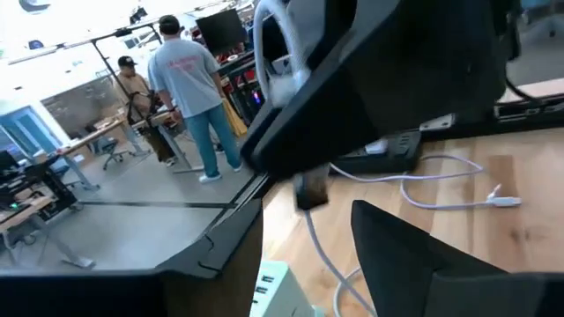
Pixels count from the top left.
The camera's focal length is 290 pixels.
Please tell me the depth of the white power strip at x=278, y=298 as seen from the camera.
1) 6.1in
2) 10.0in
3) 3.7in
2)
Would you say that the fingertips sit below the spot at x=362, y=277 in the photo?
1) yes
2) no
2)
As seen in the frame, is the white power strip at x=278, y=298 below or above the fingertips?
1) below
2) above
1)
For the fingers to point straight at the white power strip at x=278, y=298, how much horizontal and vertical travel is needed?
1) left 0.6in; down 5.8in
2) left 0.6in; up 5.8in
1)
